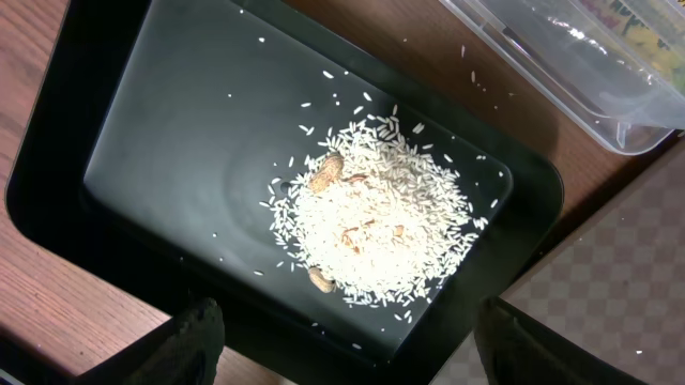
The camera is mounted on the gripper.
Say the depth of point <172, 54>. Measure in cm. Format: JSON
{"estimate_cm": 21.2}

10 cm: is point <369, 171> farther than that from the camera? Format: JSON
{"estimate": true}

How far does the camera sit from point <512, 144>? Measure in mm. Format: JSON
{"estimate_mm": 181}

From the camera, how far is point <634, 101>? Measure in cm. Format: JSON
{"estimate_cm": 19.4}

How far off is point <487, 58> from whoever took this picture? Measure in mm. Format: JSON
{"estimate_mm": 203}

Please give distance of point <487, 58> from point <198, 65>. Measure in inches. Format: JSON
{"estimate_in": 6.8}

